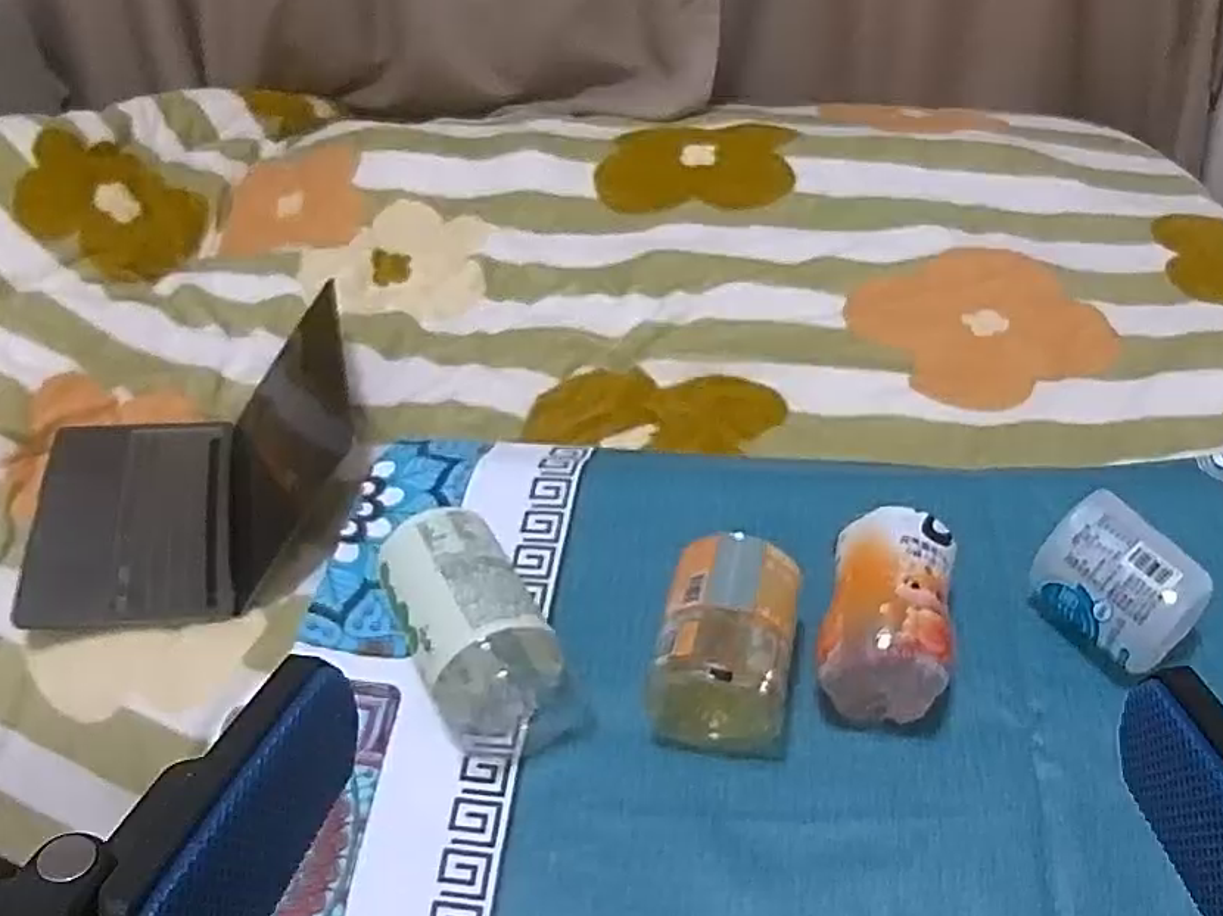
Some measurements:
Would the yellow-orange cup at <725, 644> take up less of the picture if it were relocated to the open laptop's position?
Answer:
yes
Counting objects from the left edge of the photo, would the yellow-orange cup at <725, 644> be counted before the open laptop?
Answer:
no
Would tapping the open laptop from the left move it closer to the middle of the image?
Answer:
yes
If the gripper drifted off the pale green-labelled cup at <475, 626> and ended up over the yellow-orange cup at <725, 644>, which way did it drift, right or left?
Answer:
right
